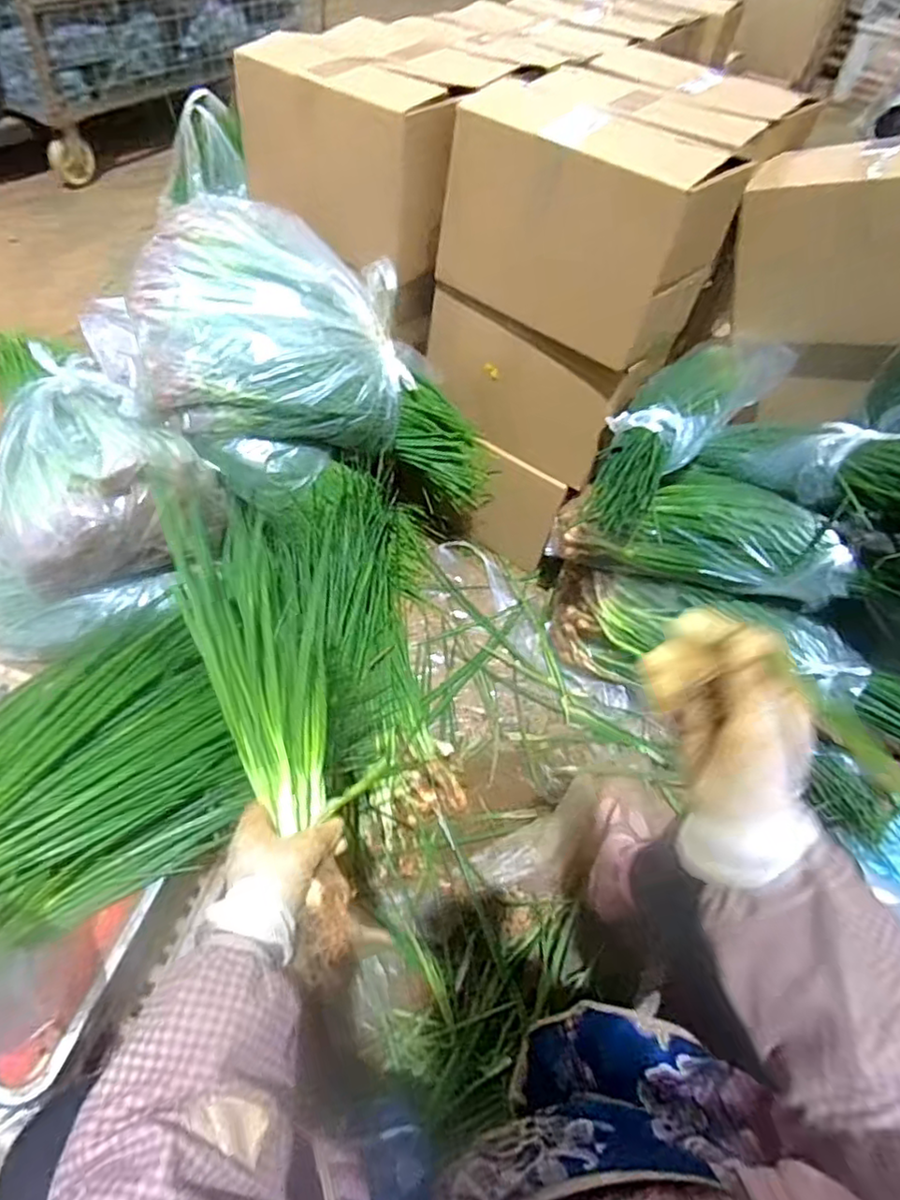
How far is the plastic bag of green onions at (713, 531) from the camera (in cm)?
92.7
